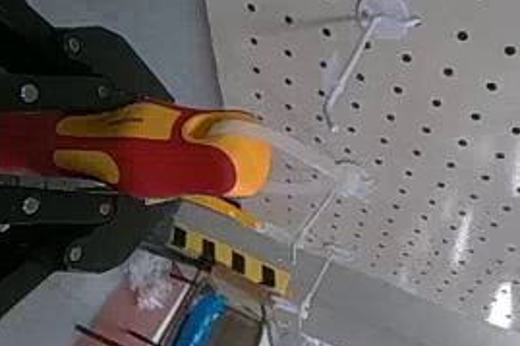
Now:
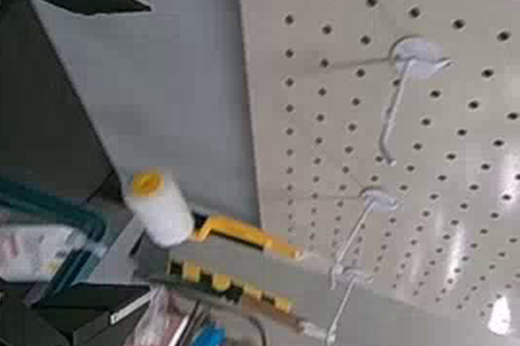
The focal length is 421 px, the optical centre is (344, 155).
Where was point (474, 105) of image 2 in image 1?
[448, 72]
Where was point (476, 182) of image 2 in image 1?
[453, 159]
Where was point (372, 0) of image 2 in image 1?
out of view
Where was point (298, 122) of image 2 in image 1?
[266, 86]
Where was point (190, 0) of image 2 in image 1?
out of view
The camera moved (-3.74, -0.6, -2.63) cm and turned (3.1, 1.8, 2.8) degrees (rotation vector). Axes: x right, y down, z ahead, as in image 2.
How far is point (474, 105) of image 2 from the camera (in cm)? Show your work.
In image 1: (448, 72)
Lens distortion: small
With the camera's turn undone = (448, 72) rotated by (-3.1, -1.8, -2.8) degrees = (430, 91)
Parallax in x = 430 - 474 = -44 px
Pixels from centre = 430 - 344 = 86 px
Depth = (focal length * move right - pixels from centre * move ahead) / parallax = (421 * (-3.74) - 86 * (-2.63)) / (-44) = (-1574.54 - (-226.18)) / (-44) = -1348.36 / (-44) = 30.6 cm
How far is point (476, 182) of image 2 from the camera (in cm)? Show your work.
In image 1: (453, 159)
Lens distortion: small
With the camera's turn undone = (453, 159) rotated by (-3.1, -1.8, -2.8) degrees = (440, 177)
Parallax in x = 440 - 476 = -36 px
Pixels from centre = 440 - 344 = 96 px
Depth = (focal length * move right - pixels from centre * move ahead) / parallax = (421 * (-3.74) - 96 * (-2.63)) / (-36) = (-1574.54 - (-252.48)) / (-36) = -1322.06 / (-36) = 36.7 cm
